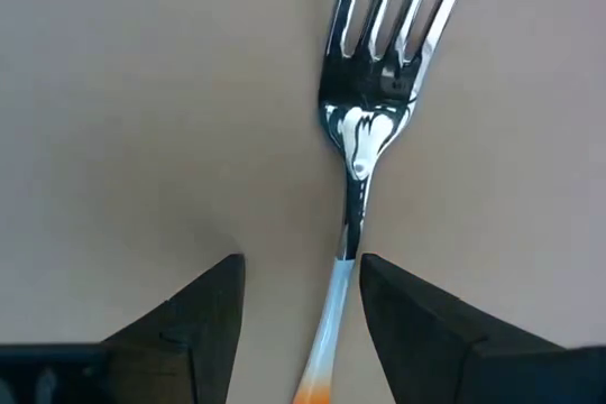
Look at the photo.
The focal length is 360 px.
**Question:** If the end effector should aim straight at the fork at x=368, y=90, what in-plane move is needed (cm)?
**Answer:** right 1.5 cm / up 5.2 cm

